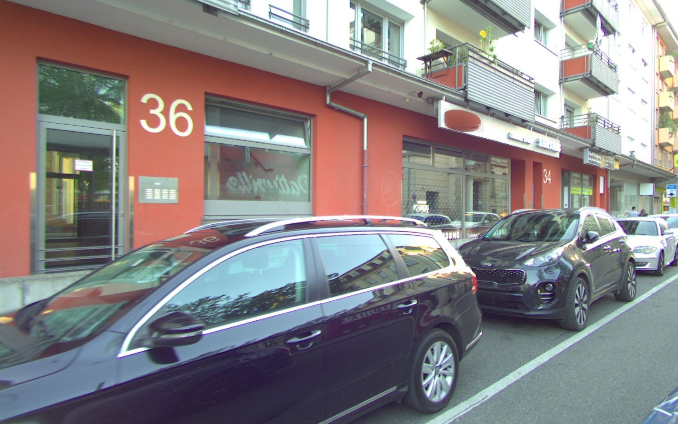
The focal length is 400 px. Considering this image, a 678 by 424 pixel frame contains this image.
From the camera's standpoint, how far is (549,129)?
537 inches

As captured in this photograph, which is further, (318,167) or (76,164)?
(318,167)

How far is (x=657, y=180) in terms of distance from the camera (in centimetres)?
2732

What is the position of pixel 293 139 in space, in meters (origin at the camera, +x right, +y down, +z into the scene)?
(-0.94, -1.45, 8.44)

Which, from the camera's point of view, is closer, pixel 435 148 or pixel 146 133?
pixel 146 133

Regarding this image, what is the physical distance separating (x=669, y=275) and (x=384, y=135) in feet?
24.2

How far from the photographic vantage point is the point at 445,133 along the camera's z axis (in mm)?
11447

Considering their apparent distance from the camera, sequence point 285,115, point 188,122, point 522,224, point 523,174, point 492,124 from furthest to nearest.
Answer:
point 523,174 > point 492,124 > point 285,115 > point 522,224 > point 188,122

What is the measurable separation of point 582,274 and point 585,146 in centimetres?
1366

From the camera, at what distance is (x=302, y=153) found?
8.69m

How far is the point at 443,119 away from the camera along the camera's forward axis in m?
9.38

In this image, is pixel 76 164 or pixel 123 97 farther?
pixel 123 97

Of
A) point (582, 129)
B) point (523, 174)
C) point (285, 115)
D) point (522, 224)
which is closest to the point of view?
point (522, 224)

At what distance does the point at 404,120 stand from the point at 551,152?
6.64m

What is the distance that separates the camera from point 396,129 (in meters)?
10.0

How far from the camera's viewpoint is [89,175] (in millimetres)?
5802

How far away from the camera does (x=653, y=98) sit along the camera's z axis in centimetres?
3023

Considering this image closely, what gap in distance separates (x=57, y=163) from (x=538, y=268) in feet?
21.4

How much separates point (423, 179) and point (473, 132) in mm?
28319

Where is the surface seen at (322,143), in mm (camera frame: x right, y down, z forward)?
(-345, -1391, 8495)

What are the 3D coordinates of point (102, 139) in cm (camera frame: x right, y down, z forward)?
(-345, -102, 593)

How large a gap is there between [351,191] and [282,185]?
1587 mm

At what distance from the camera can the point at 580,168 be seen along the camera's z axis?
1946cm
